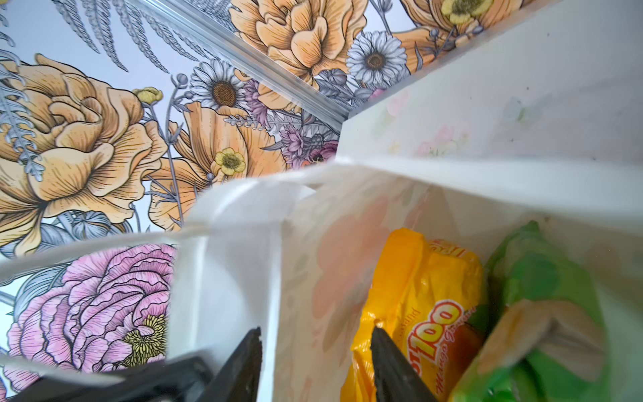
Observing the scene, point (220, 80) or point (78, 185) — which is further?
point (220, 80)

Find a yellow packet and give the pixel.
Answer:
[417, 295]

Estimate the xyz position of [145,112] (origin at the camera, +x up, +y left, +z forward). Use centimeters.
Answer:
(18.4, 33.1, 44.0)

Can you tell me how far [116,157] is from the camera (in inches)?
16.43

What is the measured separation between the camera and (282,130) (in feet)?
1.924

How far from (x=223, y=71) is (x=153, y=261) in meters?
0.410

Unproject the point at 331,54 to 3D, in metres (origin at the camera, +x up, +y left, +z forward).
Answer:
(0.318, -0.036, 0.482)

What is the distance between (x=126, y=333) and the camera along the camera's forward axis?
1.393ft

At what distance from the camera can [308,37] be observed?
0.457 m

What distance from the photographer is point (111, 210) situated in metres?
0.414

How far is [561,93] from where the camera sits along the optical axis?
24.7 cm

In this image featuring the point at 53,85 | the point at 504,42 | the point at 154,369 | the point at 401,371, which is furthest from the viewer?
the point at 53,85

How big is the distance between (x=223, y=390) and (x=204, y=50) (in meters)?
0.614

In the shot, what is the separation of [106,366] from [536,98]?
2.500ft

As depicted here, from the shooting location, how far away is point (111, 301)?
0.414 m

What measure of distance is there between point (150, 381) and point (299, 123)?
1.962ft

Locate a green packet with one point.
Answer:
(543,289)

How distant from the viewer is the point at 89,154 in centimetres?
39.9

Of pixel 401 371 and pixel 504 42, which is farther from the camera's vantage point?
pixel 504 42
